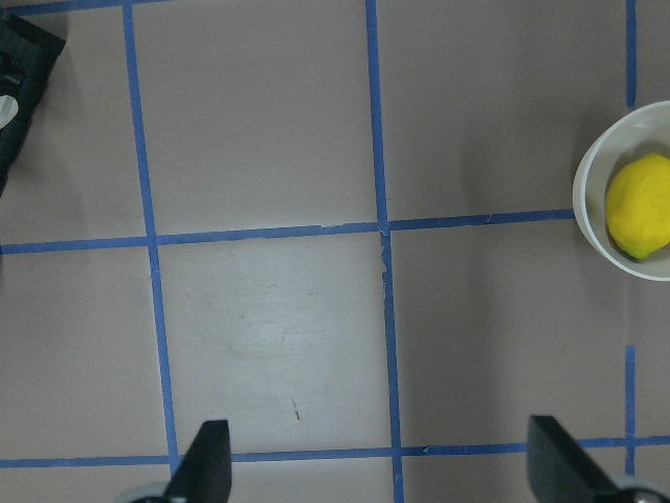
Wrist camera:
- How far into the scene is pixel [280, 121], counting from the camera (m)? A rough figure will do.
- roughly 0.48 meters
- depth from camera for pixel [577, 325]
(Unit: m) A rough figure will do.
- roughly 0.49 meters
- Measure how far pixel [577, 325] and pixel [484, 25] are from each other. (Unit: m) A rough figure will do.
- roughly 0.31 meters
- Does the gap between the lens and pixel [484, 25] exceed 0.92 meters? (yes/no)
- no
